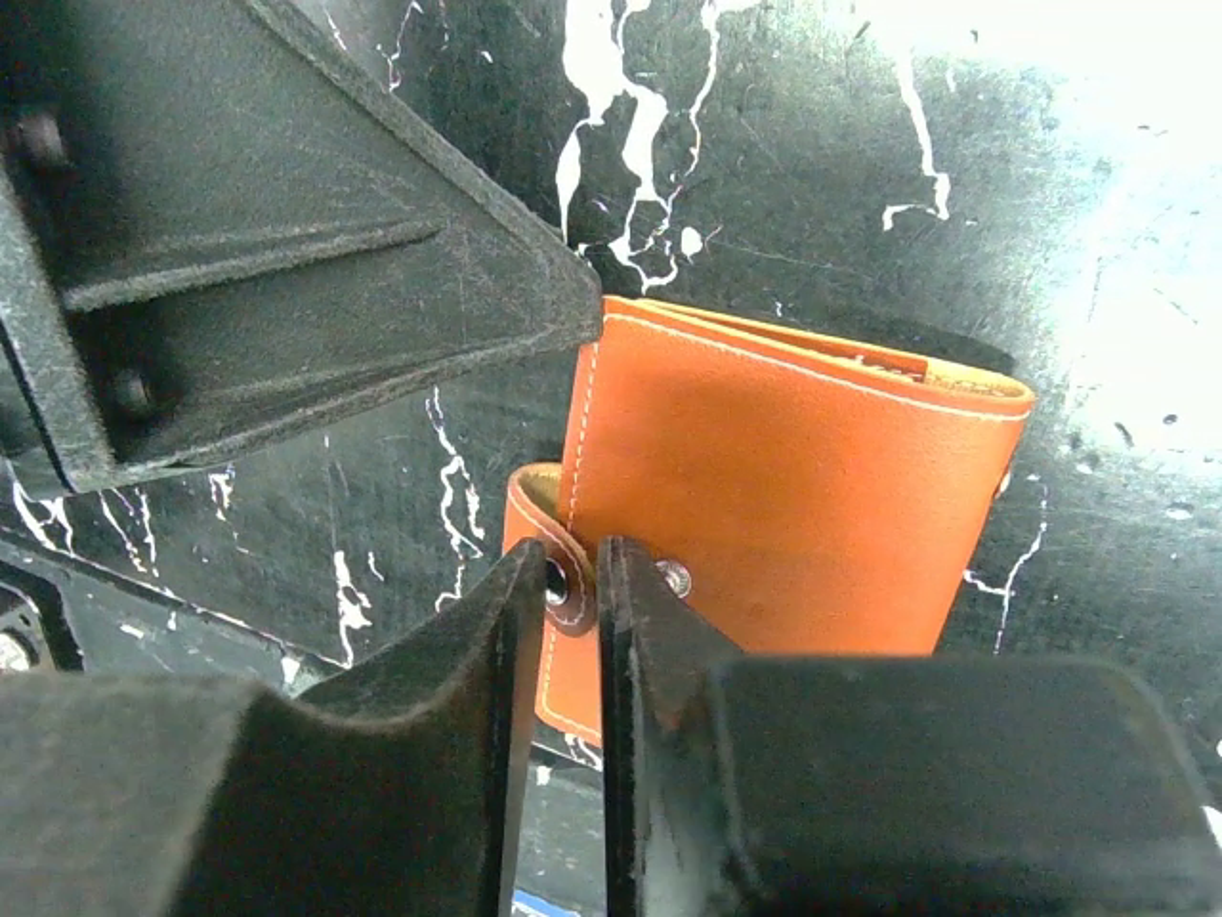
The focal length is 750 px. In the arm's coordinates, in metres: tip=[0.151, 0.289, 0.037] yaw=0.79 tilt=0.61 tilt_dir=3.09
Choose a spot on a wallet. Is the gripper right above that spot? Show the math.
Wallet: pixel (808, 478)
Where the gripper would land: (575, 545)
Gap right in the image ≈ 0.043 m
Gap up in the image ≈ 0.022 m
Image right, in the arm's axes = (cos(yaw), sin(yaw)) = (cos(0.79), sin(0.79)) = (0.704, 0.710)
Image up, in the arm's axes = (-sin(yaw), cos(yaw)) = (-0.710, 0.704)
Move = gap right × image right + gap up × image up = 0.043 × (0.704, 0.710) + 0.022 × (-0.710, 0.704) = (0.015, 0.046) m
New position = tip + move = (0.151, 0.289) + (0.015, 0.046) = (0.166, 0.335) m
Length of the move = √(0.015² + 0.046²) = 0.048 m
Lined up (within 0.02 m)? 0.048 ≥ 0.02, so no
